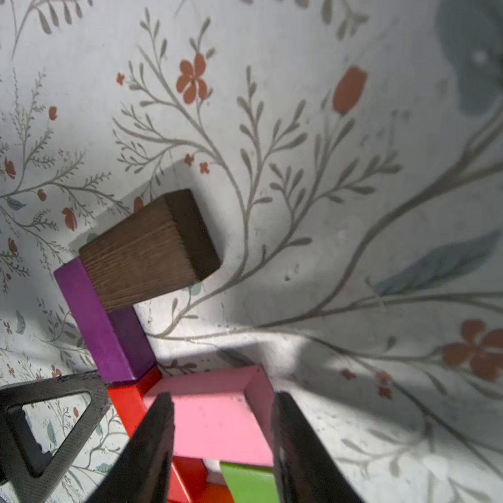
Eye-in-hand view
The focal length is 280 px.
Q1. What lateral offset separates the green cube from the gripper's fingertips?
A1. right 9 millimetres

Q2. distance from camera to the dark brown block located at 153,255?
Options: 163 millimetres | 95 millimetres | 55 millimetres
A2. 95 millimetres

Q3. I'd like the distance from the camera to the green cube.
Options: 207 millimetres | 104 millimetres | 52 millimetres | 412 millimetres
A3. 104 millimetres

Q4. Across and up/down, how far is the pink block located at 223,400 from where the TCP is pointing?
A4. left 2 millimetres, up 0 millimetres

